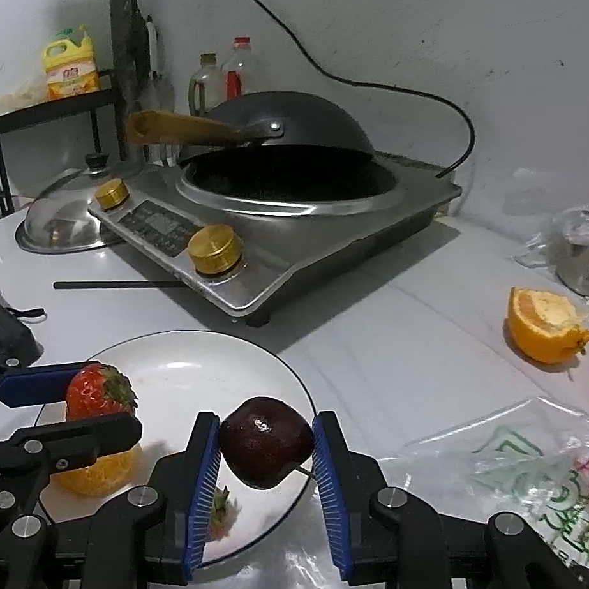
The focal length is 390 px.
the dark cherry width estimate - 2.7 centimeters
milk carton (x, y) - Not in frame
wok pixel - column 313, row 123
